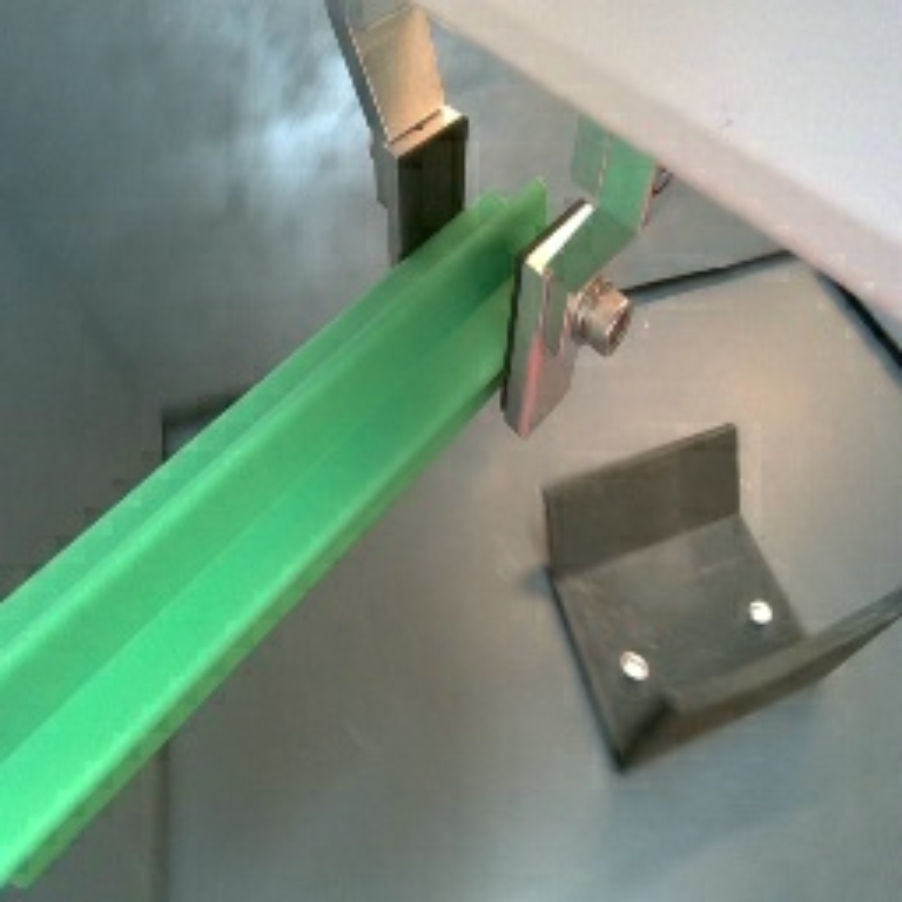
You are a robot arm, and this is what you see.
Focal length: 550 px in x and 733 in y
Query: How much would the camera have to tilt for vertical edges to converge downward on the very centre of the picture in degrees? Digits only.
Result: 37
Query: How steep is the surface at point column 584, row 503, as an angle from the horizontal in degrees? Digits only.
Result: 50
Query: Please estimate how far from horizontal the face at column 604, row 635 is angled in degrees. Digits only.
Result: 0
